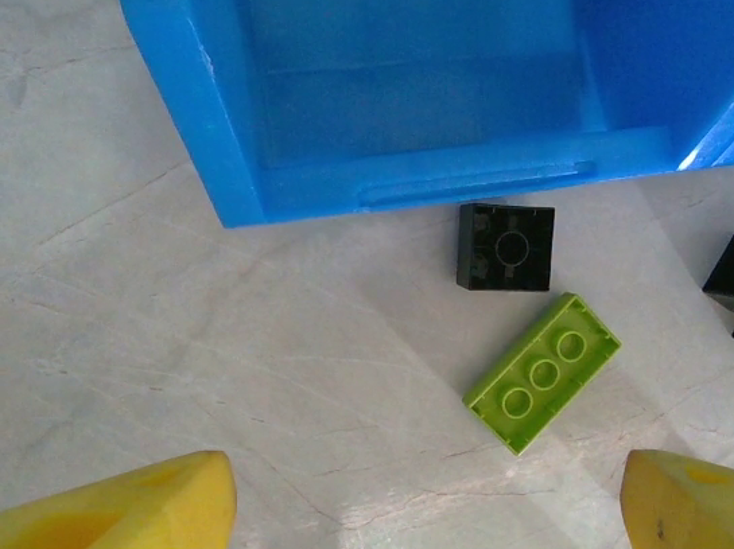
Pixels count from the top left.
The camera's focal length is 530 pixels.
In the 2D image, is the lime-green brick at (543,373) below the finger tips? No
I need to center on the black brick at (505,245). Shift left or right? Right
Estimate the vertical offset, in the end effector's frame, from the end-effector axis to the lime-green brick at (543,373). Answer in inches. Down: 2.3 inches
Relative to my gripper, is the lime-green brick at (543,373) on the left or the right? Right
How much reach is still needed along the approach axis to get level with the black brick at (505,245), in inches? 4.5 inches
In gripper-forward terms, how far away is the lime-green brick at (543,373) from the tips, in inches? 4.4 inches
